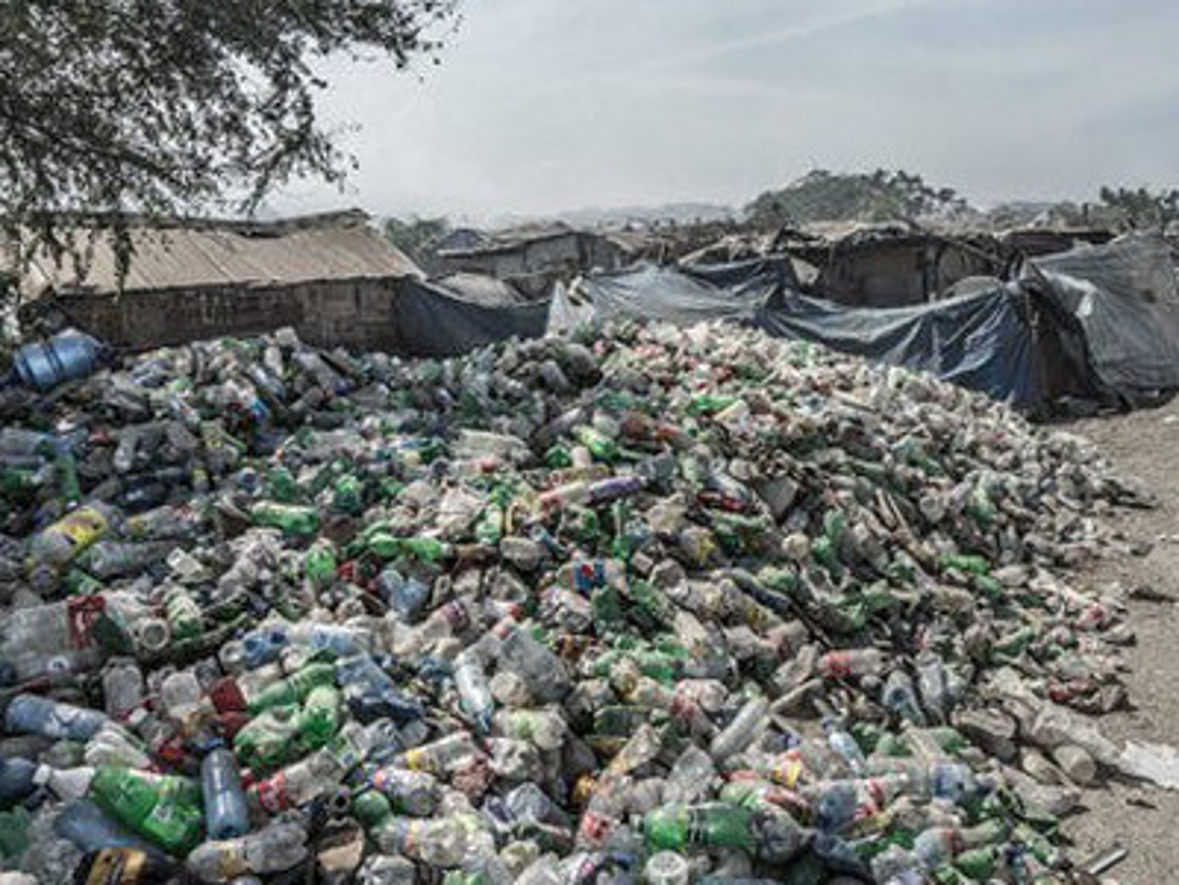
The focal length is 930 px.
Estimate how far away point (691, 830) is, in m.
2.816
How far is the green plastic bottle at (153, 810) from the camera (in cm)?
261.3
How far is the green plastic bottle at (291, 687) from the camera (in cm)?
323.0
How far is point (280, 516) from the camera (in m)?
4.635
